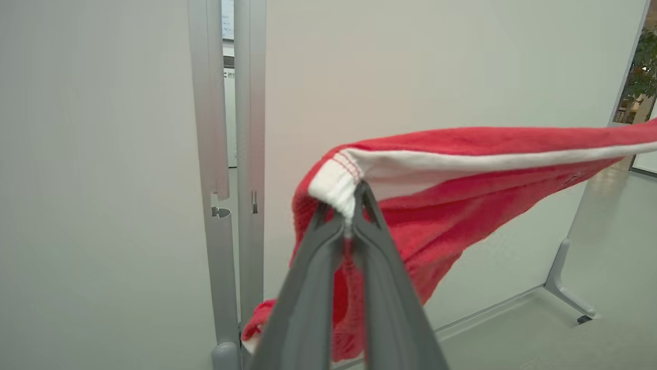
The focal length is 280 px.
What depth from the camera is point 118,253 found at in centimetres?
35.3

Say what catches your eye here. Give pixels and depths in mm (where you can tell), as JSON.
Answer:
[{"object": "grey metal post", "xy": [212, 159], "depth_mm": 353}, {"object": "garment", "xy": [464, 193]}, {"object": "plant", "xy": [646, 58]}]

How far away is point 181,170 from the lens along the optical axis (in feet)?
1.128

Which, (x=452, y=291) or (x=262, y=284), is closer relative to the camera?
(x=262, y=284)

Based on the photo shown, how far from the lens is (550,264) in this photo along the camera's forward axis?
860 mm

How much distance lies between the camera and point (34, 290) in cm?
33.2

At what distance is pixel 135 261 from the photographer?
0.365m

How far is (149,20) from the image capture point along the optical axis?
278mm

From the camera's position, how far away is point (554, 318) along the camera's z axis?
2.780ft

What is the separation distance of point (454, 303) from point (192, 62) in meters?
0.755

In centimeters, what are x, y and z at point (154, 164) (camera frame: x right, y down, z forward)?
(-20.6, -2.5, 33.0)

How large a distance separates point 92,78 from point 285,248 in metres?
0.318

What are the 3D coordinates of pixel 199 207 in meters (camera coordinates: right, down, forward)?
(-0.169, 0.029, 0.369)

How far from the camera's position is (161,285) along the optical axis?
38.8 centimetres

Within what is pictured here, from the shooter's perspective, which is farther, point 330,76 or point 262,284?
point 262,284

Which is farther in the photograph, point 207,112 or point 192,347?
point 192,347

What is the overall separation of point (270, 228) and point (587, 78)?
2.588ft

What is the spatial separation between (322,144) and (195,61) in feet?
0.612
